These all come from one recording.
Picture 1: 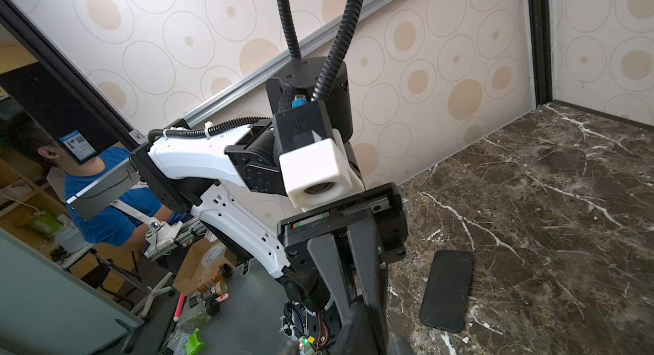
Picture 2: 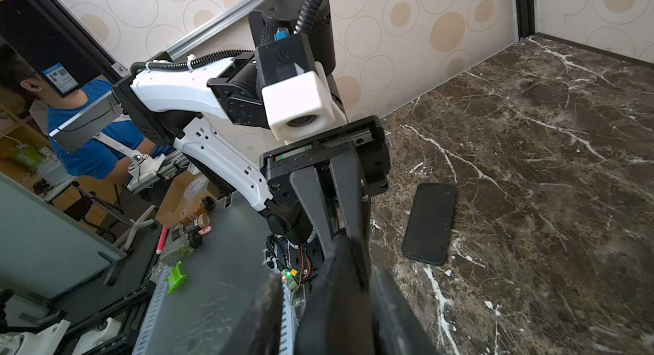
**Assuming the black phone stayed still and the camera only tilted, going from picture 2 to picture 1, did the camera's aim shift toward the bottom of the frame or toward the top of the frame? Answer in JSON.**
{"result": "toward the top of the frame"}

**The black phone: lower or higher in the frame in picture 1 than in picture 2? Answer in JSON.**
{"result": "lower"}

